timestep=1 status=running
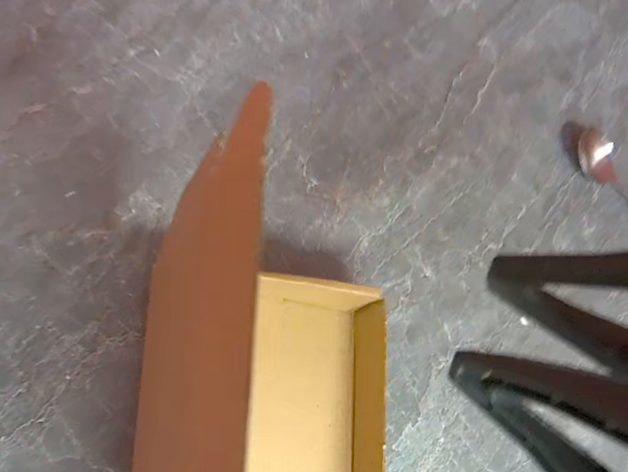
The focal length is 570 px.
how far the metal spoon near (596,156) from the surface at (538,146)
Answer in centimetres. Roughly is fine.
About 4 centimeters, straight-line.

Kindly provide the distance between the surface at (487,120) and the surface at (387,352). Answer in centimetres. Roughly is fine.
The distance is about 21 centimeters.

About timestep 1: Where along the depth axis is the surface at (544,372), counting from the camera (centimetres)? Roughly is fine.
It's about 19 centimeters away.

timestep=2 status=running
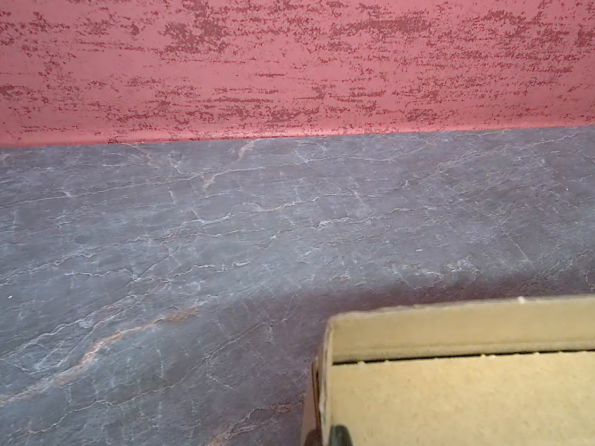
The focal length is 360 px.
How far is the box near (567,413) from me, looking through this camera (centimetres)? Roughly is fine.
Roughly 13 centimeters.

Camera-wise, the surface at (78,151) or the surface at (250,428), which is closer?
Looks like the surface at (250,428).

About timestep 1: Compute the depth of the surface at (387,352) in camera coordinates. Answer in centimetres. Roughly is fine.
Maybe 37 centimeters.

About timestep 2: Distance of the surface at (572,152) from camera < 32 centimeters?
No.

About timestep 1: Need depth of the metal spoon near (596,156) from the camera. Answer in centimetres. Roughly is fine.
It's roughly 49 centimeters from the lens.

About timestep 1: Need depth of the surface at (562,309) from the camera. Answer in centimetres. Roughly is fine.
Looks like 23 centimeters.

